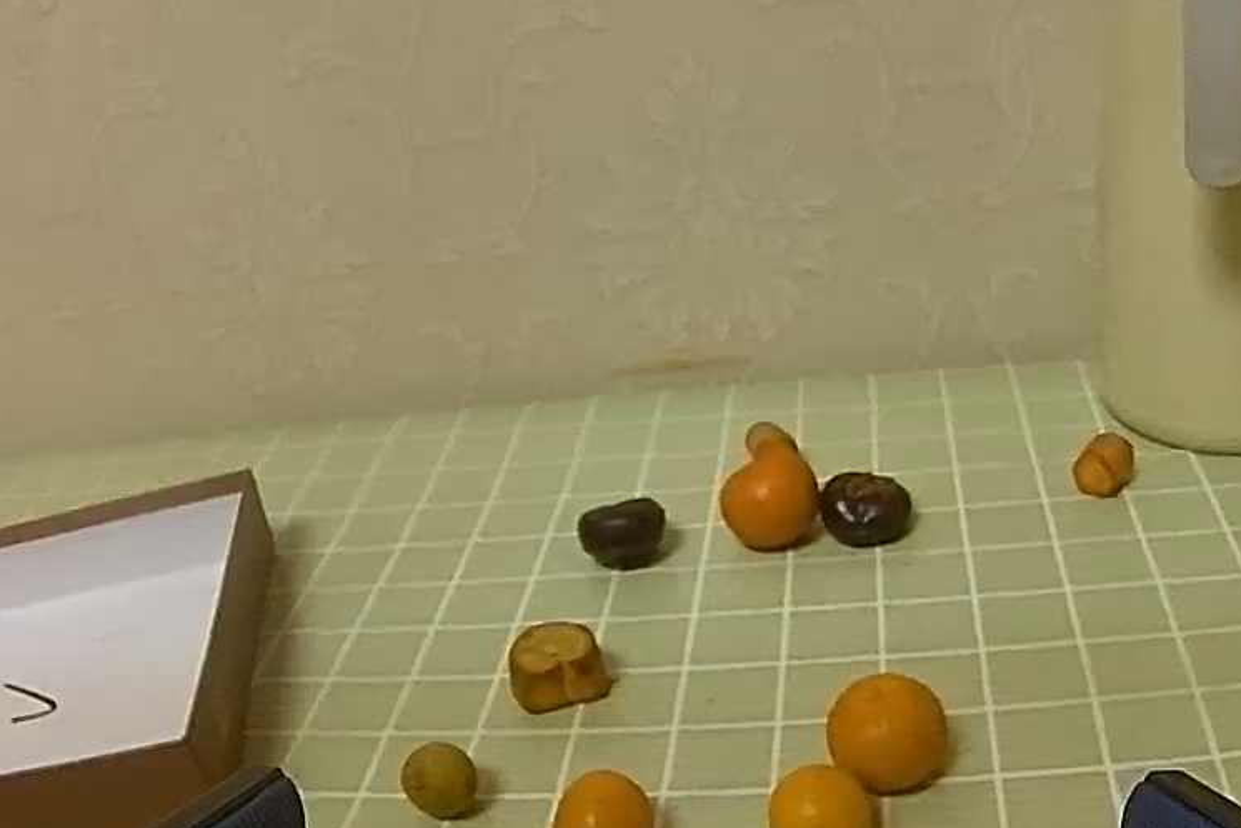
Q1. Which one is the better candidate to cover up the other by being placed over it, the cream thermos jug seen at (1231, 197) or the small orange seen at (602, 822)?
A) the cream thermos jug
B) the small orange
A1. A

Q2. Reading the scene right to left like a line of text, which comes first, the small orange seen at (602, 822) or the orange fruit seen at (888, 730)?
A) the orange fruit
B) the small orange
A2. A

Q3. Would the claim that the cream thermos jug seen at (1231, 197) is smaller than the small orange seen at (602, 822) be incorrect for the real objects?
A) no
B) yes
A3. B

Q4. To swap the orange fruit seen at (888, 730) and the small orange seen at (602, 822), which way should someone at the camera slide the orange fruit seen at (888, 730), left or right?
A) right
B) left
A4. B

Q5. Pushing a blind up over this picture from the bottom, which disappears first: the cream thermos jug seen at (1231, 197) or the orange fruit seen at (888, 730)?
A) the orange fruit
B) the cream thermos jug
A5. A

